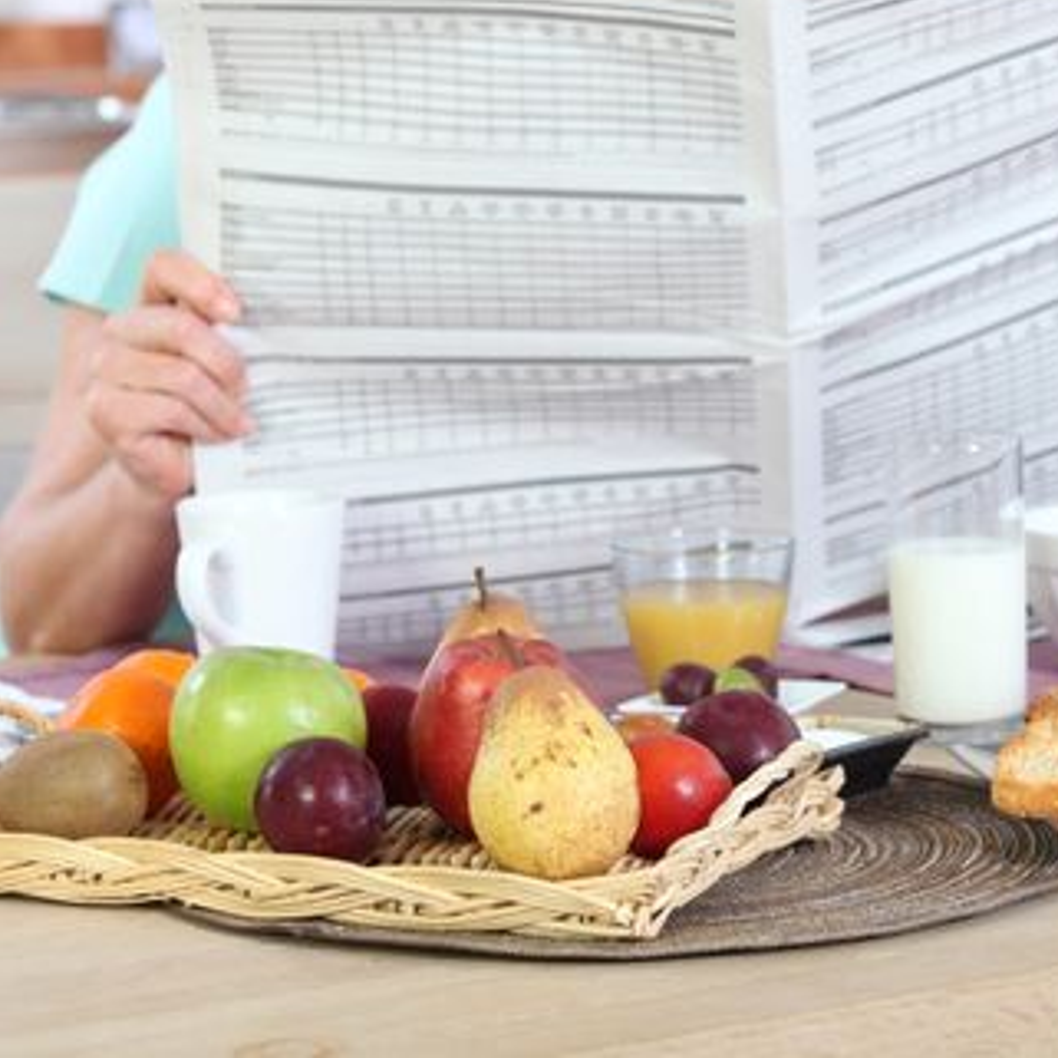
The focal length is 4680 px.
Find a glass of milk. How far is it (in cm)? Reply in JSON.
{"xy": [957, 585], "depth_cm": 211.6}
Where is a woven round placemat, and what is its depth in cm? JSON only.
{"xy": [812, 881], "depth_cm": 183.2}
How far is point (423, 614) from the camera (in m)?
2.401
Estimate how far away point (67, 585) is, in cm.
250.7
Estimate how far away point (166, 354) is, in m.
2.311
